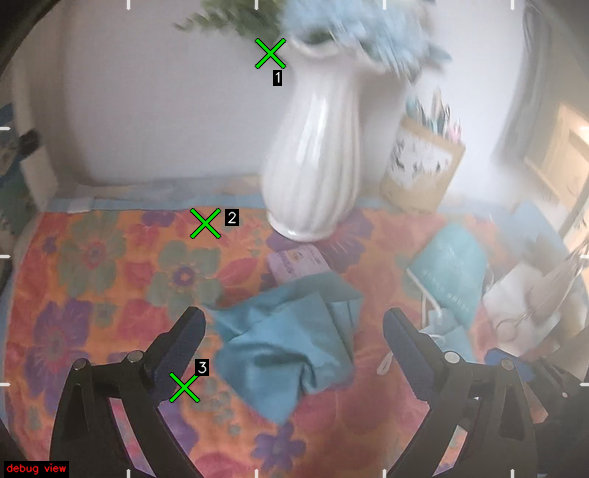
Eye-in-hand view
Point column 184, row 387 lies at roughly 11.3 centimeters from the camera.
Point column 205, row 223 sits 21.2 centimeters from the camera.
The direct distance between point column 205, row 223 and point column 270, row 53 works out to 20.0 centimeters.
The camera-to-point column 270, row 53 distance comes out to 18.1 centimeters.
